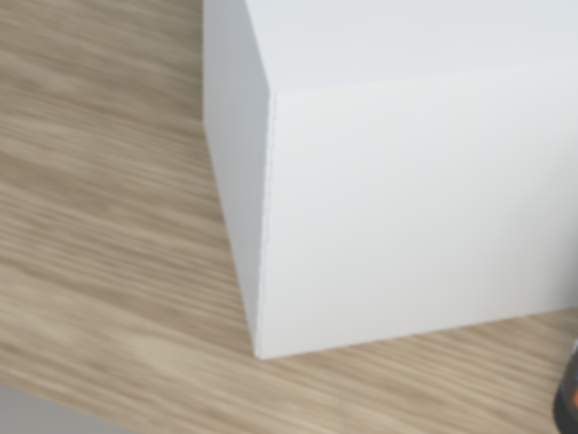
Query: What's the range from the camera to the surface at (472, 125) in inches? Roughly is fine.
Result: 38
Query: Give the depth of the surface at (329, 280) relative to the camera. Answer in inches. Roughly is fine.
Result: 43
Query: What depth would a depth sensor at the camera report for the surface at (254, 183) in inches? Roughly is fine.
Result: 40
